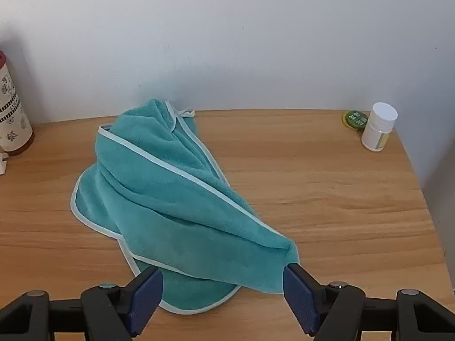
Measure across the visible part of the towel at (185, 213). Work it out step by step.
Real span ≈ 15.6 cm
Edge pixels: (125, 259), (227, 182)
Span in the image = √((227 - 125)² + (259 - 182)²) = 128 px
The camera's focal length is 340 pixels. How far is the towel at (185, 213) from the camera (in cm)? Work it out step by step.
Depth = focal length · real span / span in the image = 340 · 15.6 / 128 = 41.4 cm
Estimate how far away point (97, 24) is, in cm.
39.5
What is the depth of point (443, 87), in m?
0.472
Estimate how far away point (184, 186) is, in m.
0.399
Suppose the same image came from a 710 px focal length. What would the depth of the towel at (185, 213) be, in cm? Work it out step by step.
Depth = focal length · real span / span in the image = 710 · 15.6 / 128 = 86.5 cm
